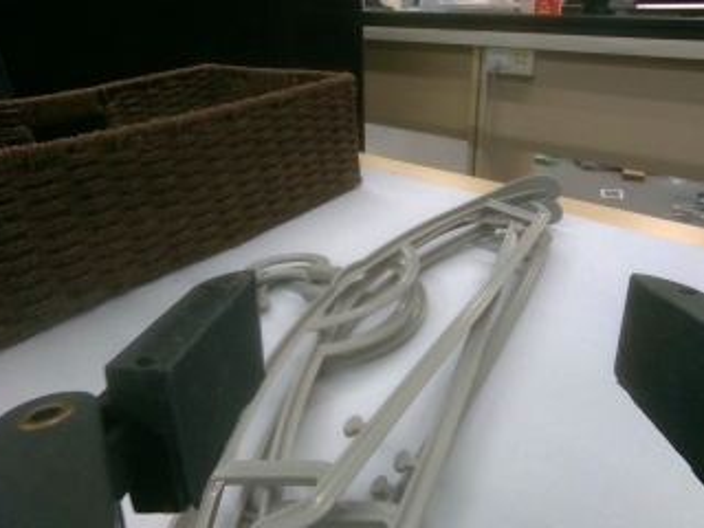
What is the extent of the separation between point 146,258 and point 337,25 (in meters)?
0.73

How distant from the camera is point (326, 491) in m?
0.18

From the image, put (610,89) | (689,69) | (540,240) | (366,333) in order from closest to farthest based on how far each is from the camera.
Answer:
(366,333), (540,240), (689,69), (610,89)

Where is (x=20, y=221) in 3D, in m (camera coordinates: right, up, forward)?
(-0.211, 0.028, 0.326)

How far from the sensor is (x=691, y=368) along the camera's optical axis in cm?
7.6

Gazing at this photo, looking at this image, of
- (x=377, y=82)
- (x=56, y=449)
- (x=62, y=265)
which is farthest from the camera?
(x=377, y=82)

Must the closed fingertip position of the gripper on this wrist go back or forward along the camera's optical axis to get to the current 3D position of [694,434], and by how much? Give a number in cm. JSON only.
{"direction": "back", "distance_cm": 3.5}

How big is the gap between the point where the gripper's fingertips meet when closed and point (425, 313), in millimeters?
231

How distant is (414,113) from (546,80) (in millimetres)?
545

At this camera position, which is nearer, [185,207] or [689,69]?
[185,207]

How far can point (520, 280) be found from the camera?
354mm

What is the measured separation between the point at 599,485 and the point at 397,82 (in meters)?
1.91

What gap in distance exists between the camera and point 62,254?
0.35 m

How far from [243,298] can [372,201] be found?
1.448 feet

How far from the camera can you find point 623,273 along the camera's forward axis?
0.36 m

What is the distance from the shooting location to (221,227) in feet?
1.43

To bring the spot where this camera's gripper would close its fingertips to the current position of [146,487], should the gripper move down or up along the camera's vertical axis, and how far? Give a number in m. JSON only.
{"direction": "down", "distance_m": 0.026}

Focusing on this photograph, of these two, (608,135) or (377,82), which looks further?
(377,82)

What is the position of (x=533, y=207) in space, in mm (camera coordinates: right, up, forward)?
(161, 50, 411)

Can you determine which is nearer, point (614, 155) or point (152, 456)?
point (152, 456)

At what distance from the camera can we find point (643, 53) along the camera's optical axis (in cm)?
128.0

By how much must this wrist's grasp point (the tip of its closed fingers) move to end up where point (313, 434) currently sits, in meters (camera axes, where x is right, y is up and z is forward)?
(-0.039, -0.083, 0.144)

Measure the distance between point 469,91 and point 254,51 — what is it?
112.6 centimetres

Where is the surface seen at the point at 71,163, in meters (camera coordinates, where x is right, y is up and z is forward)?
(-0.187, 0.067, 0.337)

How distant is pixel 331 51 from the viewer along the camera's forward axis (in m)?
0.95

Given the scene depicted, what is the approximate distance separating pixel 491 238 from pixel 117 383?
0.39m

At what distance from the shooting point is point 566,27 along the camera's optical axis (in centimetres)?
137.7
